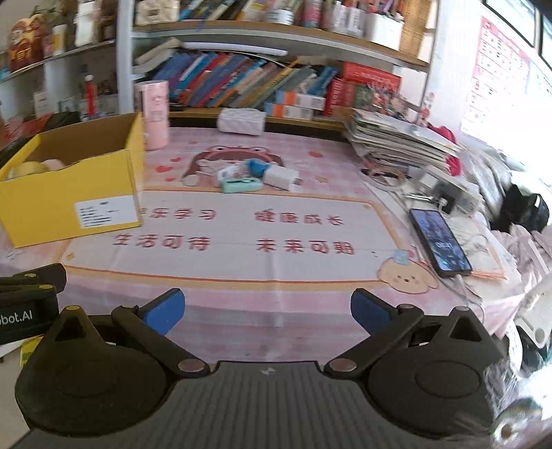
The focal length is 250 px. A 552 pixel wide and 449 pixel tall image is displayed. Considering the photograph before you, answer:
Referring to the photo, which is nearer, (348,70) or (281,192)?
(281,192)

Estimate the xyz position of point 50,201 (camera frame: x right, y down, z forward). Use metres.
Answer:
(-0.287, -0.037, 0.251)

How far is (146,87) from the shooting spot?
1.488 feet

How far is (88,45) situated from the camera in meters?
0.493

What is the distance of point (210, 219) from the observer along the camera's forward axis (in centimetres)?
36.7

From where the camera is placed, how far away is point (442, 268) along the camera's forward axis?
1.028 feet

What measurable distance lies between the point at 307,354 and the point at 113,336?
0.647 feet

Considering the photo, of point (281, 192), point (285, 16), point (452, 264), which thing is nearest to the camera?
point (452, 264)

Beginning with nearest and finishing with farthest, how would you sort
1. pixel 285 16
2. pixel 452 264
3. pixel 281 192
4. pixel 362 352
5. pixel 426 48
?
pixel 362 352 → pixel 452 264 → pixel 281 192 → pixel 285 16 → pixel 426 48

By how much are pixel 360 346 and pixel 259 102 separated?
0.801 metres

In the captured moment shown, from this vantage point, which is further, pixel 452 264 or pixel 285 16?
pixel 285 16

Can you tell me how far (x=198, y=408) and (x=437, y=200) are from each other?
592 millimetres

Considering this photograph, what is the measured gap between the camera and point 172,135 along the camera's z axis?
632 mm

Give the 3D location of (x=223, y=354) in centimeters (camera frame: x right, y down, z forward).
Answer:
(-4.0, 11.6, 21.8)

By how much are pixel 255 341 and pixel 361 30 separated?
0.778 metres

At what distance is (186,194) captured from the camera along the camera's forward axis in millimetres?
412

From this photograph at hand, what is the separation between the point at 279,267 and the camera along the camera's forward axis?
31.1cm

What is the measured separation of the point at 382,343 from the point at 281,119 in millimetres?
746

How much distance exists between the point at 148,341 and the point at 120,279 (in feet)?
0.793

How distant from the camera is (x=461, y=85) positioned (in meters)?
0.811

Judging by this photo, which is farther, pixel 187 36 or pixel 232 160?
pixel 187 36

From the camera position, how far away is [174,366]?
0.055 meters

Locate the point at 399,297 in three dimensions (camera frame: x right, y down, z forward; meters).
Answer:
(0.168, 0.086, 0.287)
